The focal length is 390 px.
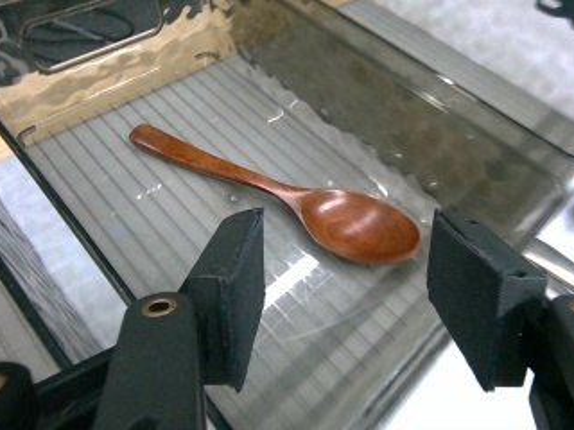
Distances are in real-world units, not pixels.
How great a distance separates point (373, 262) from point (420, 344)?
0.154ft

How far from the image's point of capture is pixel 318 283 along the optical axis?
0.205 meters

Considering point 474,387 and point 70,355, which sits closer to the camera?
point 70,355

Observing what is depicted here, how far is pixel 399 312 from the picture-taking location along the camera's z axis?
197mm

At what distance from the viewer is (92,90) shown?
0.265m

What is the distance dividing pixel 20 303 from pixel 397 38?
0.334m

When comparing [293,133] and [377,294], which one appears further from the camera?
[293,133]

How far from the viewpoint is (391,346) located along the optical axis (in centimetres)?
18.8

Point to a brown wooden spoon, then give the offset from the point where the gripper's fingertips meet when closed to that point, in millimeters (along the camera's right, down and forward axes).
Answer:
(356,223), offset (20, -3, 97)

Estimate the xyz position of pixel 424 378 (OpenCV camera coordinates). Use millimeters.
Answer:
(65, 78, 181)

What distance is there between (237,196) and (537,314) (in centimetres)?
18.5

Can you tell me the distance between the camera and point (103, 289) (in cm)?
20.1

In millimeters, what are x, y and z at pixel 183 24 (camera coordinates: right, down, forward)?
(-72, -135, 280)

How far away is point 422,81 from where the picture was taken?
18.5cm

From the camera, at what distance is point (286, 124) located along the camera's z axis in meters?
0.268

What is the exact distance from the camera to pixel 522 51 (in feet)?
0.940

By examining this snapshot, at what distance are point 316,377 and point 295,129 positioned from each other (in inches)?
6.24
